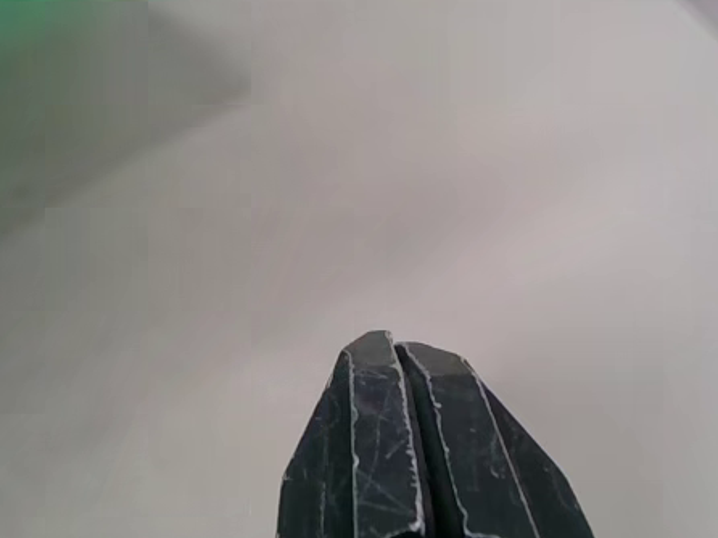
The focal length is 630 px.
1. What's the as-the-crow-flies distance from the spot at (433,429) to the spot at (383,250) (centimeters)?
about 8.6 centimetres
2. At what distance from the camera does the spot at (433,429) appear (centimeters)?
about 6.9 centimetres
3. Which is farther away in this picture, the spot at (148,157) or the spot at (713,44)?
the spot at (713,44)
